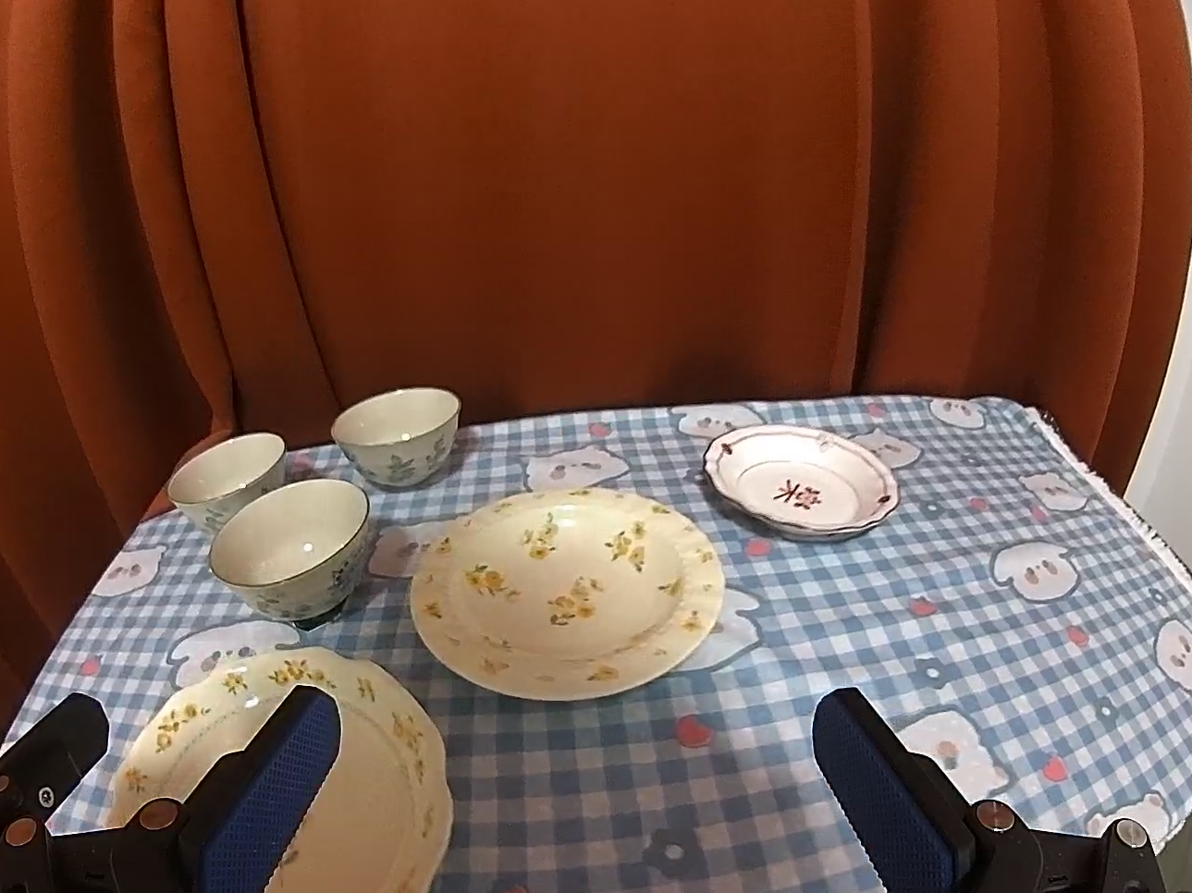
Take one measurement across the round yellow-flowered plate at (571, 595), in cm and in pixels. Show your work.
Real size ≈ 19.7 cm
Opposite edges: (412, 608), (723, 582)
Size in pixels = √((723 - 412)² + (608 - 582)²) = 312 px
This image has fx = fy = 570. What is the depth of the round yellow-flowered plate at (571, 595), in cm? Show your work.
Depth = focal length × real size / size in pixels = 570 × 19.7 / 312 = 36.0 cm
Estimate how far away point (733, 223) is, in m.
0.493
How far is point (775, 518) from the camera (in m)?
0.418
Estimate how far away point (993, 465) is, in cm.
51.5
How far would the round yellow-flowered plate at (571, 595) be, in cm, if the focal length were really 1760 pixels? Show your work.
Depth = focal length × real size / size in pixels = 1760 × 19.7 / 312 = 111.1 cm
